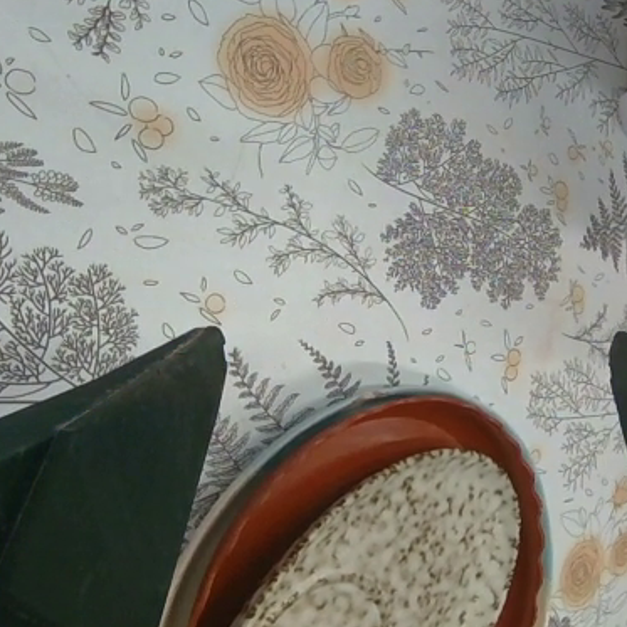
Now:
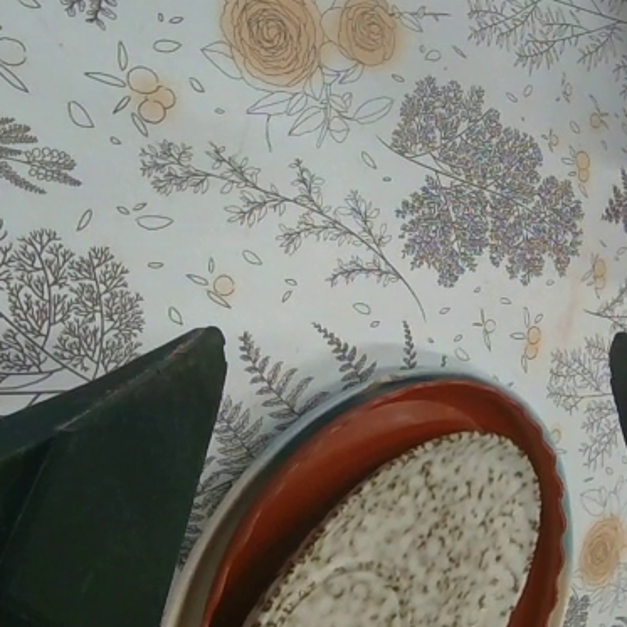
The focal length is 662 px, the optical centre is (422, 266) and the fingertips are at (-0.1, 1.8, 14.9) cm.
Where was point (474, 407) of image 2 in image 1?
[455, 425]
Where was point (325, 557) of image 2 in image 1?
[308, 568]
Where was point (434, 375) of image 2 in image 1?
[416, 393]
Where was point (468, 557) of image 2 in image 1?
[448, 573]
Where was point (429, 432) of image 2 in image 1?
[411, 449]
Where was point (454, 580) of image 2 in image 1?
[435, 596]
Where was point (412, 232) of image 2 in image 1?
[396, 256]
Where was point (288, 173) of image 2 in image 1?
[278, 198]
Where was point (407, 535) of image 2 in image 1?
[389, 549]
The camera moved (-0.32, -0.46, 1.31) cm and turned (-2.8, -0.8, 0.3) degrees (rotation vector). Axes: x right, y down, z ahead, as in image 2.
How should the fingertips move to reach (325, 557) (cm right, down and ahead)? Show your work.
Same point in image 1: (308, 568)
Lens distortion: small
Without the rotation = (308, 568) rotated by (2.8, 0.8, -0.3) degrees = (321, 530)
Shift in y = 530 - 557 = -27 px
Pixels from centre = 530 - 266 = 264 px
Depth = (focal length * move down - pixels from centre * move ahead) / shift = (662 * (-0.46) - 264 * 1.31) / (-27) = (-304.52 - 345.84) / (-27) = -650.36 / (-27) = 24.1 cm
Right of the camera = (x - centre x) * depth / focal length = (325 - 422) * 24.1 / 662 = -3.5 cm
Down from the camera = (y - centre y) * depth / focal length = (557 - 266) * 24.1 / 662 = 10.6 cm
Offset = (right, down, depth) - fingertips = (-3.5, 10.6, 24.1) - (-0.1, 1.8, 14.9) = (-3.4, 8.8, 9.2) cm
If I closed now, would that point be between the fingertips? no
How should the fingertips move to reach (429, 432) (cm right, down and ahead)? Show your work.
Same point in image 1: (411, 449)
Lens distortion: small, but the point shifts too little to triangulate reliably
Depth by eye ≈ 27.2 cm
Right of the camera = (x - centre x) * depth / focal length = (429 - 422) * 27.2 / 662 = 0.3 cm
Down from the camera = (y - centre y) * depth / focal length = (432 - 266) * 27.2 / 662 = 6.8 cm
Offset = (right, down, depth) - fingertips = (0.3, 6.8, 27.2) - (-0.1, 1.8, 14.9) = (0.4, 5.0, 12.3) cm
If I closed now, would that point be between the fingertips? no
